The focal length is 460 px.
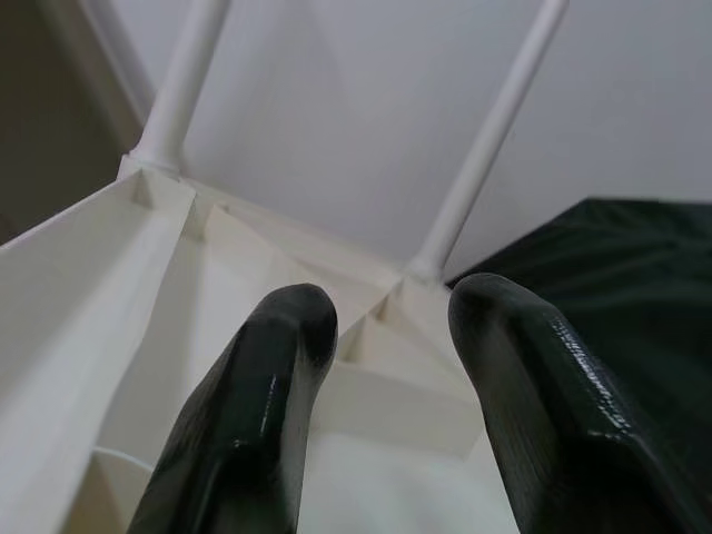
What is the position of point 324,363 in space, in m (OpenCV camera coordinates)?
(-0.008, 0.019, 0.088)

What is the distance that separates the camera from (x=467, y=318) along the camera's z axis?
0.304ft

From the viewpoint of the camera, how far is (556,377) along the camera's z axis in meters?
0.06

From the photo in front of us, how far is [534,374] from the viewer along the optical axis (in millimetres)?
65

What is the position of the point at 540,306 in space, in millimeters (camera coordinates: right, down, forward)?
(30, 7, 76)

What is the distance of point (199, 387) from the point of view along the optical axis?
67 mm

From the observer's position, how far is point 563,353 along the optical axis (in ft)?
0.21

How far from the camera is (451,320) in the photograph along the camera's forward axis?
10.5cm

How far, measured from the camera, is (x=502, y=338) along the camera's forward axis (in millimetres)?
76

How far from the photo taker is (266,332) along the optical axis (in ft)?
0.23

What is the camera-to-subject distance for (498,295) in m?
0.08
